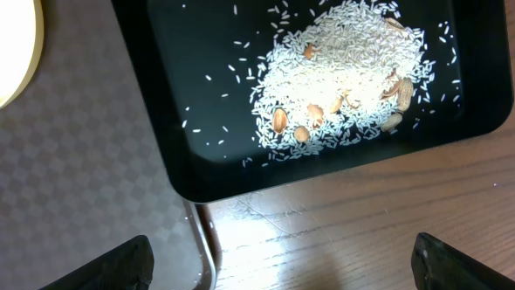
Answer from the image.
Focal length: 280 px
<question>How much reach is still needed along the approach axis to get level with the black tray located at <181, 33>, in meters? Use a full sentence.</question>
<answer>In the pointing direction, the distance still to close between the jaws and the black tray located at <181, 33> is 0.185 m.</answer>
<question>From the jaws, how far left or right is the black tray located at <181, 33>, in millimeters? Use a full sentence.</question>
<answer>The side-to-side move that centers the gripper on the black tray located at <181, 33> is 82 mm to the left.</answer>
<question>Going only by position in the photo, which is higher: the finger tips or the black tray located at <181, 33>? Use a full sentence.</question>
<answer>In the photo, the black tray located at <181, 33> appears higher than the finger tips.</answer>
